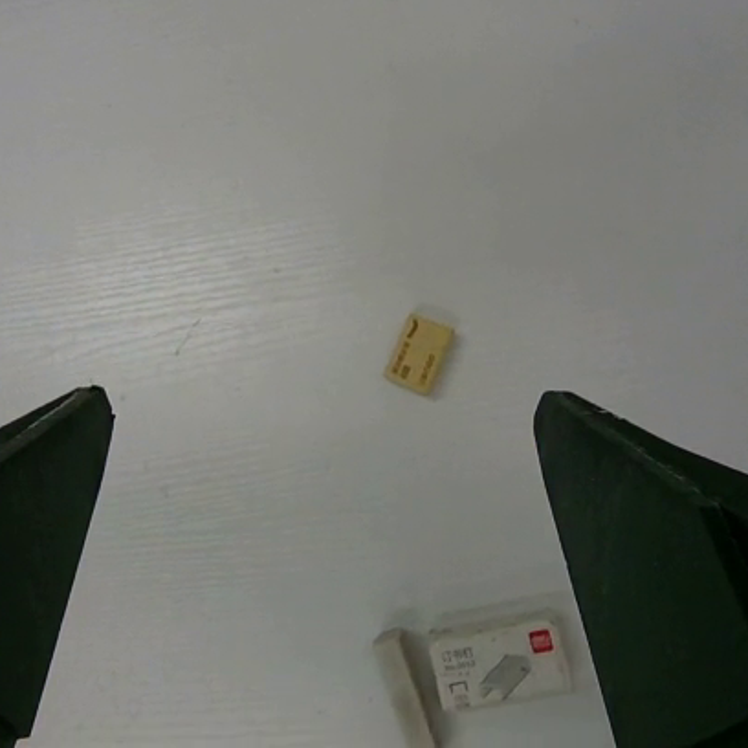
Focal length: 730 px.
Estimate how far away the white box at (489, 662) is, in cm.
29.5
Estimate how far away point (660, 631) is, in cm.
9.4
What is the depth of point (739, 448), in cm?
30.3
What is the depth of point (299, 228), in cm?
35.6
